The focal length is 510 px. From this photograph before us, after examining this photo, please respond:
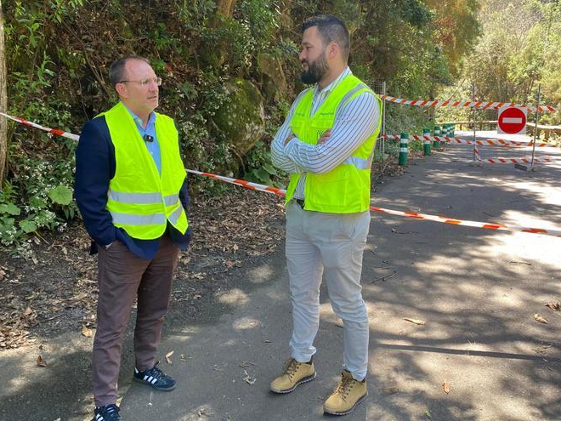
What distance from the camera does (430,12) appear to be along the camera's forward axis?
56.7ft

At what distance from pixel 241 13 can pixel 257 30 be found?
0.75 metres

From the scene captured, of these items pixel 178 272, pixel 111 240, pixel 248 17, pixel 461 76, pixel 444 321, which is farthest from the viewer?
pixel 461 76

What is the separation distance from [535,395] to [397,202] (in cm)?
641

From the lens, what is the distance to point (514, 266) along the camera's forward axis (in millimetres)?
5967

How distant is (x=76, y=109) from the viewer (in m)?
7.18

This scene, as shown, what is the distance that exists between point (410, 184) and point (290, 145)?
9096 mm

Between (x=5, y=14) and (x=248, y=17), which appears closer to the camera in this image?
(x=5, y=14)

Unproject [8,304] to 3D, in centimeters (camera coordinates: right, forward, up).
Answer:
(-236, 456, -82)

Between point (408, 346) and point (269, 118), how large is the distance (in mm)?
7550

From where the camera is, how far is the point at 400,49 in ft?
62.1

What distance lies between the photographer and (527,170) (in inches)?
568

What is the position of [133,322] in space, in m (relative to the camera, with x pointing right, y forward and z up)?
(-1.27, 4.49, -0.97)

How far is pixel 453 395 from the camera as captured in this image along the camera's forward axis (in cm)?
340

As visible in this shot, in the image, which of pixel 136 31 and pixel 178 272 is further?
pixel 136 31

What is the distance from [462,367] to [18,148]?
17.4ft

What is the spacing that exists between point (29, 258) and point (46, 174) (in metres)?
1.23

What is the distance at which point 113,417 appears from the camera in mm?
3075

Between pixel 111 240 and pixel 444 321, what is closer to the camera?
pixel 111 240

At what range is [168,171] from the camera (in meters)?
3.23

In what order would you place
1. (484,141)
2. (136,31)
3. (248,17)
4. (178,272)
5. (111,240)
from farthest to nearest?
(484,141) > (248,17) > (136,31) > (178,272) > (111,240)

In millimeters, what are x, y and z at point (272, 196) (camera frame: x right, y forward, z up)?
(-139, 9155, 257)

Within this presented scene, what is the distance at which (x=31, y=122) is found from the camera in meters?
5.70
